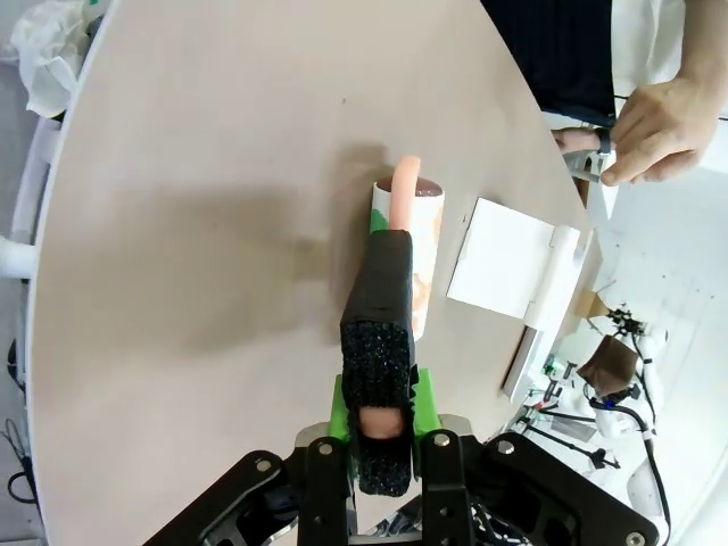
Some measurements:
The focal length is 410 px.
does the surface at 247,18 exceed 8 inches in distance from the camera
No
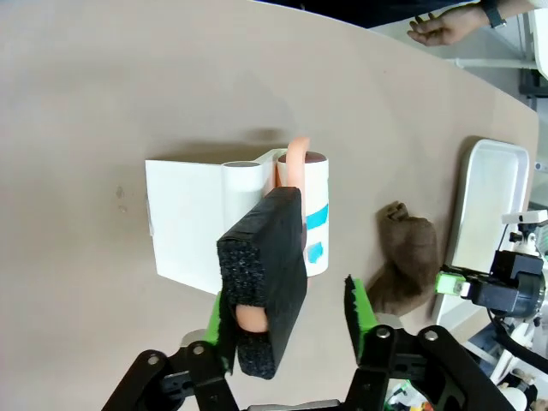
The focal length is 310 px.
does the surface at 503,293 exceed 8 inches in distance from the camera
Yes
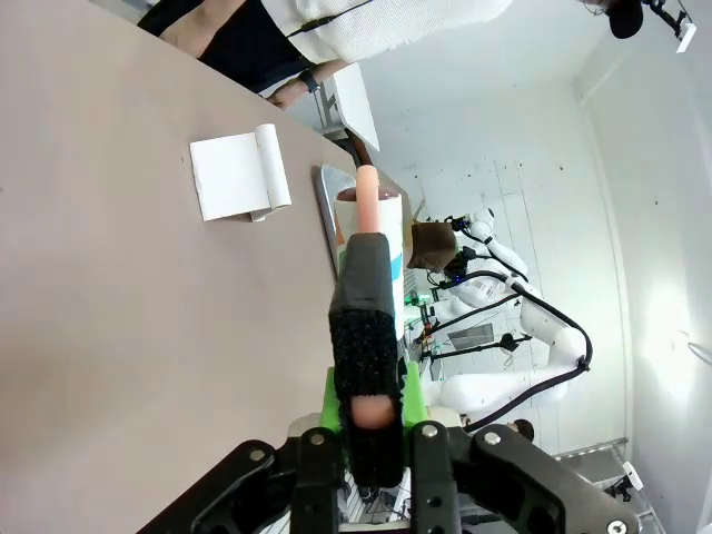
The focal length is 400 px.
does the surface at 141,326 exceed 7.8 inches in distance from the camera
Yes
